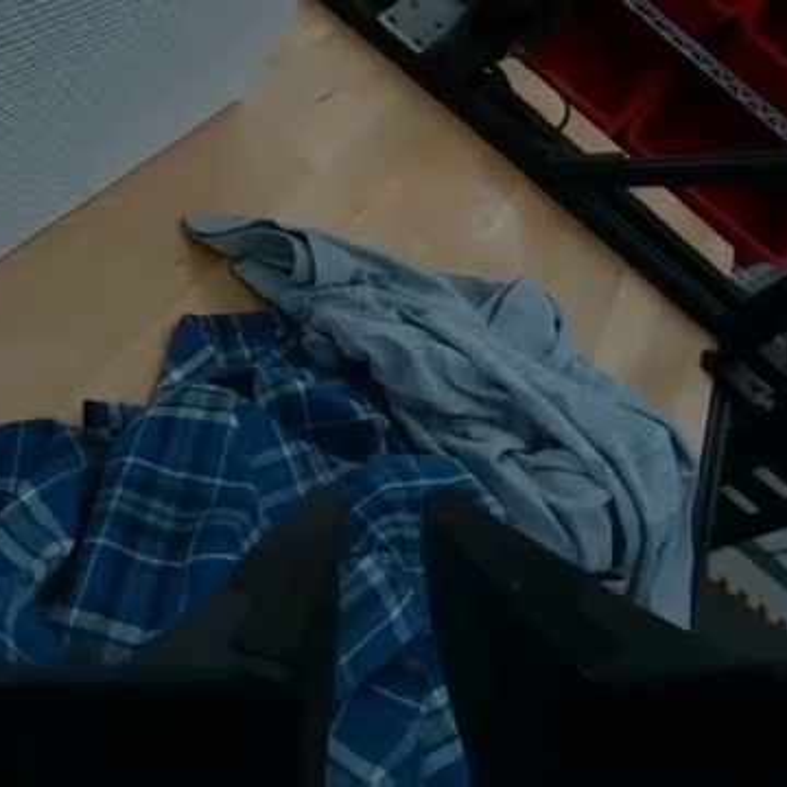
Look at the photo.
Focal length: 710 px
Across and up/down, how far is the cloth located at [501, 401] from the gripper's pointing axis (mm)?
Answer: Right by 85 mm, down by 73 mm
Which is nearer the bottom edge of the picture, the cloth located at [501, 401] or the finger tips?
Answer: The finger tips
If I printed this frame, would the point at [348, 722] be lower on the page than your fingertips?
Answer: Yes
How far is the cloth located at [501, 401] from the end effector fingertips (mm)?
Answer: Around 278 mm
